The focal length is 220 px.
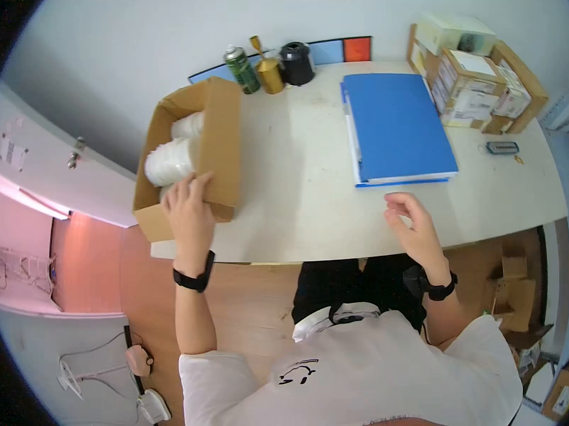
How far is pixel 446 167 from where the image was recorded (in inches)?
14.83

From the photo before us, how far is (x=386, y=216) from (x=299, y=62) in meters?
0.499

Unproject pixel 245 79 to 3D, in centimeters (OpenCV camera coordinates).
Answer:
(-12.6, -39.8, 56.0)

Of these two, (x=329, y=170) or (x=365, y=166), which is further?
(x=329, y=170)

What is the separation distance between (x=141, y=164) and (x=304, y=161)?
43.2 cm

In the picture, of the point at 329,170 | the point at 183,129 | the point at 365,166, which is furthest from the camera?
the point at 183,129

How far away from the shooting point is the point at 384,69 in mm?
522

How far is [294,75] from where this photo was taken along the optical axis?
0.557m

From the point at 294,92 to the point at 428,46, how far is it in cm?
41.4

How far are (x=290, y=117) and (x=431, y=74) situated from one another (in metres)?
0.418

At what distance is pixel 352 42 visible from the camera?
0.507 m

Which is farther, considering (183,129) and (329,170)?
(183,129)

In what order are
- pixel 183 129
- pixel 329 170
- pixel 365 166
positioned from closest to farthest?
pixel 365 166
pixel 329 170
pixel 183 129

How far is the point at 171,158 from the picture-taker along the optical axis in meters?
0.395

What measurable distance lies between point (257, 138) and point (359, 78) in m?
0.325

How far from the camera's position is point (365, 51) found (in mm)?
530

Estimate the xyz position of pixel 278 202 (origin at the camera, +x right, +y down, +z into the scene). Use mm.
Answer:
(-14, -25, 501)

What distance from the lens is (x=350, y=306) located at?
50.5 cm

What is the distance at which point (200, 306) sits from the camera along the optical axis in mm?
344

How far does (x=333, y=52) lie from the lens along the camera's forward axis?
52.7cm

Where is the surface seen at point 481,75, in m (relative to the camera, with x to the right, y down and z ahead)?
(0.404, -0.288, 0.239)

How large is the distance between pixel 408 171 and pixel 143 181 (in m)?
0.649
